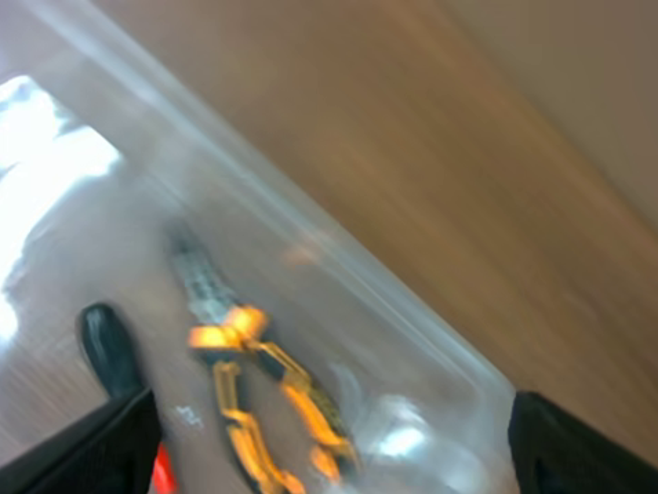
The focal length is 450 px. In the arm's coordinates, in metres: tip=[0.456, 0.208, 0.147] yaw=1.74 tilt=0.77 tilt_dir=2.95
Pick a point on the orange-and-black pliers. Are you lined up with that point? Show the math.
Orange-and-black pliers: at (231, 340)
Where the gripper would land, going straight down: (242, 389)
Gap right in the image ≈ -0.008 m
Gap up in the image ≈ 0.026 m
Image right, in the arm's axes = (cos(yaw), sin(yaw)) = (cos(1.74), sin(1.74)) = (-0.168, 0.986)
Image up, in the arm's axes = (-sin(yaw), cos(yaw)) = (-0.986, -0.168)
Move = gap right * image right + gap up * image up = -0.008 * (-0.168, 0.986) + 0.026 * (-0.986, -0.168) = (-0.024, -0.012) m
Target = tip + move = (0.456, 0.208) + (-0.024, -0.012) = (0.432, 0.196) m
Length of the move = sqrt((-0.024)^2 + (-0.012)^2) = 0.027 m
Lined up (within 0.02 m)? 0.027 >= 0.02, so no
